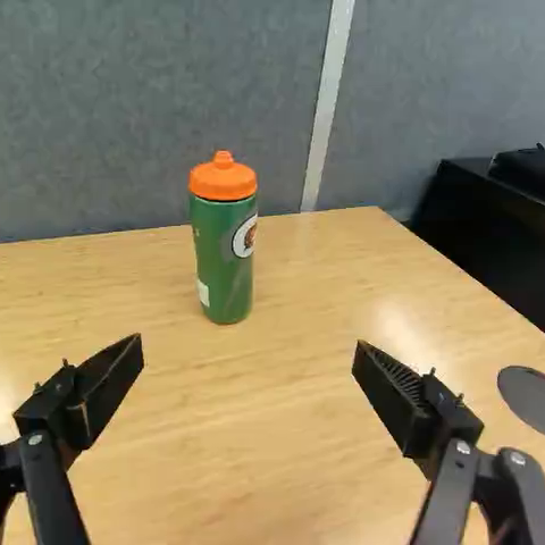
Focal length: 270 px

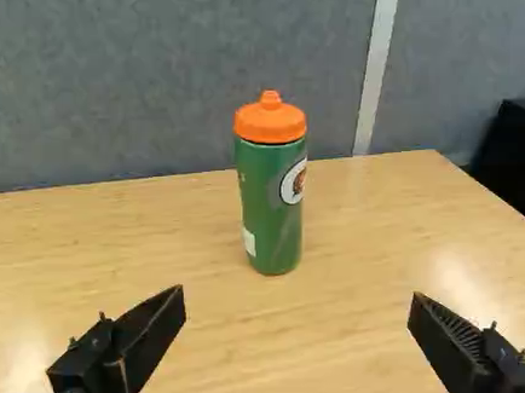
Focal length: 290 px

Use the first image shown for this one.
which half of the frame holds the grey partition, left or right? left
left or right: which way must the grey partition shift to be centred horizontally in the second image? right
